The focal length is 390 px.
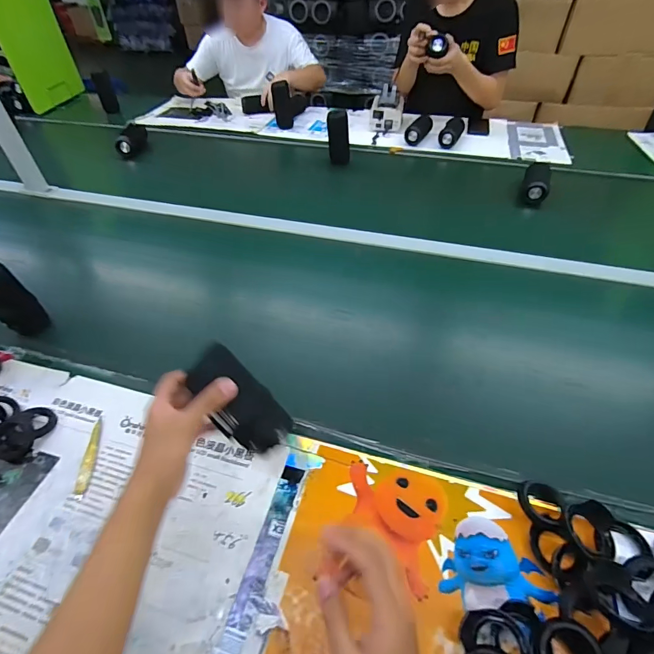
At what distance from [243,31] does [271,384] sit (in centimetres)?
156.7

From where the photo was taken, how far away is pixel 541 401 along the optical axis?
771mm

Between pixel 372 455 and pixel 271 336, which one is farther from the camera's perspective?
pixel 271 336

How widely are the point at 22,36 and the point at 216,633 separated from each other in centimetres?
218.3

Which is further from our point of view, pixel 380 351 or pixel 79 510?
pixel 380 351

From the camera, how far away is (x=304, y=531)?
0.493 meters

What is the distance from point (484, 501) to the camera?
51.2cm

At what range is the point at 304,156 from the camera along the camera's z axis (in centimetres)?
148.4

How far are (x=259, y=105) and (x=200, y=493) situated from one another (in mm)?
1576

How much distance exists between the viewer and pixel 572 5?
6.353 feet

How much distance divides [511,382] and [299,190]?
111.9 centimetres

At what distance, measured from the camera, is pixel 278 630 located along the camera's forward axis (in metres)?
0.429

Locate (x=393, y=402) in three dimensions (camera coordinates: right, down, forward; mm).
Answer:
(166, 186, 965)

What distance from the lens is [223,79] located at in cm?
174.9

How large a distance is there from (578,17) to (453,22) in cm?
115.1

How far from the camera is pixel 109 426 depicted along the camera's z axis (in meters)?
0.605

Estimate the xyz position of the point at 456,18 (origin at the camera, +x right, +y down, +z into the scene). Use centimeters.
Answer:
(48.2, -114.6, 138.5)

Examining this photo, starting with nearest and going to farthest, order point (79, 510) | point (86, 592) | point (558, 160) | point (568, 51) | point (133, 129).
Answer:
1. point (86, 592)
2. point (79, 510)
3. point (558, 160)
4. point (133, 129)
5. point (568, 51)

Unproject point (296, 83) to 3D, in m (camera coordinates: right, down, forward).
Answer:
(-0.130, -1.056, 1.628)

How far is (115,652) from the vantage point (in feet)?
1.195

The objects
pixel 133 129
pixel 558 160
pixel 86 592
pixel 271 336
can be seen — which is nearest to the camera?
pixel 86 592

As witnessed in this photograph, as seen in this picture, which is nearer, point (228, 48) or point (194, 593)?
point (194, 593)

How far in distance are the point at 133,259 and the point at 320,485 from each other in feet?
3.644
